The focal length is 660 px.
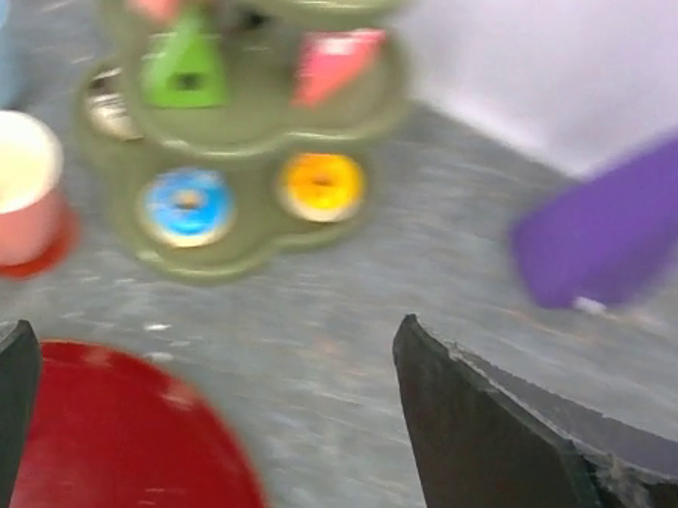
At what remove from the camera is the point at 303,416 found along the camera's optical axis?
19.87 inches

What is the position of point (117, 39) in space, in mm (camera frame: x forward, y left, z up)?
(439, 153, 149)

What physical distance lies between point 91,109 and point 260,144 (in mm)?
213

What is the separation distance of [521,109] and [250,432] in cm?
42.8

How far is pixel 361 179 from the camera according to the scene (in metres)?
0.609

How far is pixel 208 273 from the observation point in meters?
0.519

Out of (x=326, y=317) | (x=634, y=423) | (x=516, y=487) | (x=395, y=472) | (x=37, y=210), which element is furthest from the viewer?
(x=634, y=423)

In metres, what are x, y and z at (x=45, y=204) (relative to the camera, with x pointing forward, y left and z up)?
(0.421, 0.198, 0.034)

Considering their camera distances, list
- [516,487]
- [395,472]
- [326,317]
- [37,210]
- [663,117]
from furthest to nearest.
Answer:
1. [663,117]
2. [326,317]
3. [395,472]
4. [37,210]
5. [516,487]

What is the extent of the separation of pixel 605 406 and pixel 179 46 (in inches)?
17.77

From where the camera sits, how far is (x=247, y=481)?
450 mm

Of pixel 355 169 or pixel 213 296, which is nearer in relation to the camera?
pixel 213 296

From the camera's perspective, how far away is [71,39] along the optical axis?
0.602 metres

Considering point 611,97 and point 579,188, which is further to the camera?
point 611,97

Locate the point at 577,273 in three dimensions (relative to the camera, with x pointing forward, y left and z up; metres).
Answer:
(0.578, -0.190, -0.016)

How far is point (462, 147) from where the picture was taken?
68.9 centimetres

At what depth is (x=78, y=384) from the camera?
456mm

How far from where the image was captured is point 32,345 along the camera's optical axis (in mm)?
134

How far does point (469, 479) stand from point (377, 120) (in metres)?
0.374

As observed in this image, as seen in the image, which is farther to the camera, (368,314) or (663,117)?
(663,117)

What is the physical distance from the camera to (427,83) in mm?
706

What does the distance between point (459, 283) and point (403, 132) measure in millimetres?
166

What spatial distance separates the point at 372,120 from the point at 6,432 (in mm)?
377
